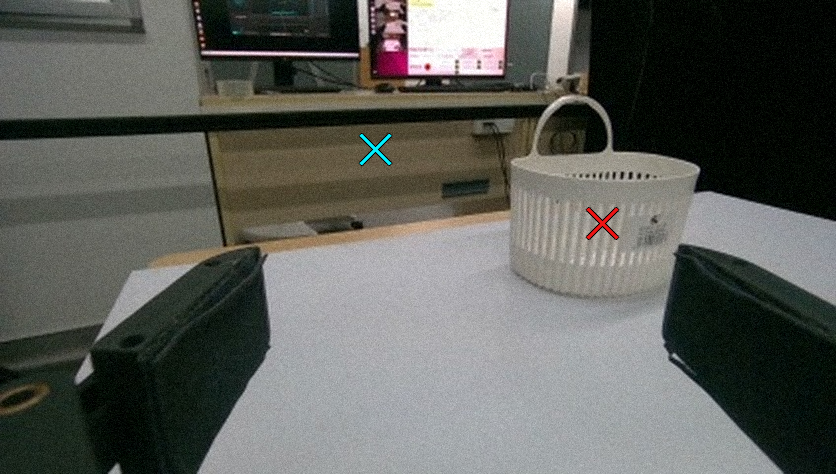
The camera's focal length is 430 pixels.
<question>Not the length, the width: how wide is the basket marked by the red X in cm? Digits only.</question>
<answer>14.5</answer>
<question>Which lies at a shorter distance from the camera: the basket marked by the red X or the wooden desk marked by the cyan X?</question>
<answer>basket</answer>
